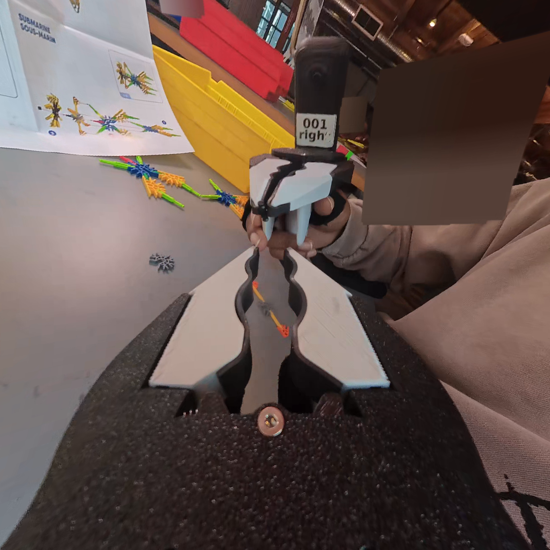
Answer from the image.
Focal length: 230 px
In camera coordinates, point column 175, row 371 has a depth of 2.6 in.
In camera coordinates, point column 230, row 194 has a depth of 16.3 in.
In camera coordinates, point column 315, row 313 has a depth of 3.4 in.
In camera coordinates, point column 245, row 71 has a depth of 24.3 in.
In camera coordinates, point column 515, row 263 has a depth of 9.3 in.
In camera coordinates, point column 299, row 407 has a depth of 7.8 in.
